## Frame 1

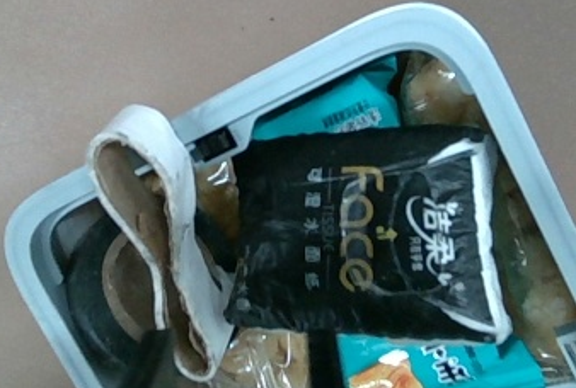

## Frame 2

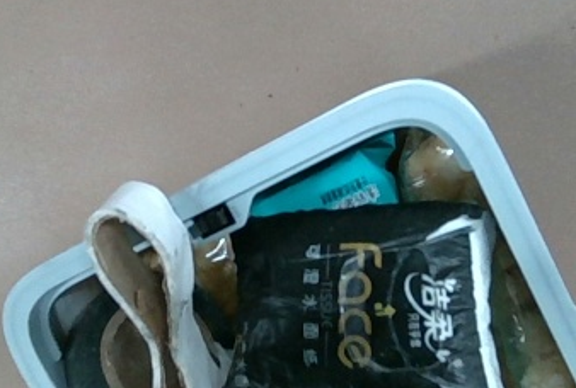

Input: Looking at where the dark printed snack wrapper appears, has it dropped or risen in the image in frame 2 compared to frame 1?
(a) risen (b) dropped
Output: (b) dropped
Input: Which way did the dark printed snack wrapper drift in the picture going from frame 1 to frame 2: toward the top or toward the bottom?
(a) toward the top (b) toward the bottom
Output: (b) toward the bottom
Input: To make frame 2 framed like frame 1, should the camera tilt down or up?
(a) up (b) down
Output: (b) down
